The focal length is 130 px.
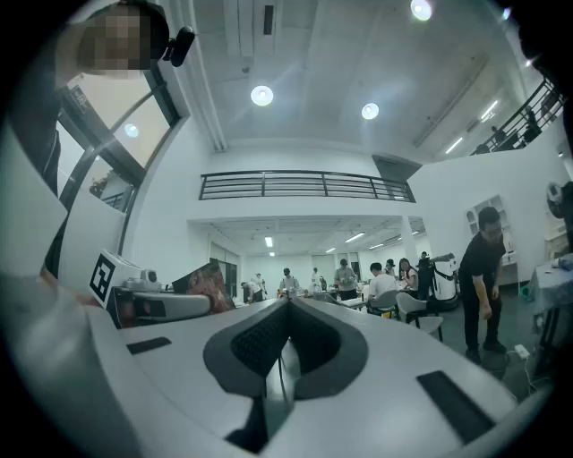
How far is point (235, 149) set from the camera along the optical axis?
165.23 inches

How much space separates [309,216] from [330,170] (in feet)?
7.079

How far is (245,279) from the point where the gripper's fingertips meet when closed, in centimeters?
769.8

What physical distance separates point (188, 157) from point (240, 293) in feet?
21.615

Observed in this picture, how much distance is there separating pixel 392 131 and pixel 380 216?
4.431m

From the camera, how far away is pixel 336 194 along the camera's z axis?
369.2cm

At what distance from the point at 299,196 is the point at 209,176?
108.52 inches

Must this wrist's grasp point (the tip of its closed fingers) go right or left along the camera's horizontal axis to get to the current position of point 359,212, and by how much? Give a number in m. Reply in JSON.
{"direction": "right", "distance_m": 1.862}

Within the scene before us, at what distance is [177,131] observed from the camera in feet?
7.181

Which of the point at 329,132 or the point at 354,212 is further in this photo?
the point at 329,132

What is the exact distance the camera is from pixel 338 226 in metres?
4.502

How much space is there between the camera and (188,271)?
2833 mm

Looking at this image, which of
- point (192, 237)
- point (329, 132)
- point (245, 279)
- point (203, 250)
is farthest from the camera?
point (245, 279)

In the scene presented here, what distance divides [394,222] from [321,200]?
3393 millimetres

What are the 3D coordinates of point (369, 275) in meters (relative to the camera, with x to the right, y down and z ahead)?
(5.292, 2.941, 7.791)

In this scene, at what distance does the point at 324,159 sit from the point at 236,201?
129.81 inches

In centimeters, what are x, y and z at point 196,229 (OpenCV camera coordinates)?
(-254.3, -3.8, 335.2)

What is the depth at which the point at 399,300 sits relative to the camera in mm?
1461

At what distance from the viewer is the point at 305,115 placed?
3871 mm

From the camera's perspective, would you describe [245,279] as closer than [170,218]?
No

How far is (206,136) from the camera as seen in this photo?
3.507 metres

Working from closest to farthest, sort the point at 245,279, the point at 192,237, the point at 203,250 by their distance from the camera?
the point at 192,237 < the point at 203,250 < the point at 245,279

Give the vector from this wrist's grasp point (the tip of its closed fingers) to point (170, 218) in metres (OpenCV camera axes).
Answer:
(-2.446, -0.307, 2.198)

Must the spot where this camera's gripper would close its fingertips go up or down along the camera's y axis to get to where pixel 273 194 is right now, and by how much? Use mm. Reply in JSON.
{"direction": "up", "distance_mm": 1019}

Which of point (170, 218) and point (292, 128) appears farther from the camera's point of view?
point (292, 128)

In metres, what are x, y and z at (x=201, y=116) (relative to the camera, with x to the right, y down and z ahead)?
(-2.532, -3.368, 2.872)

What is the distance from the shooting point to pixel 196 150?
3.102 m
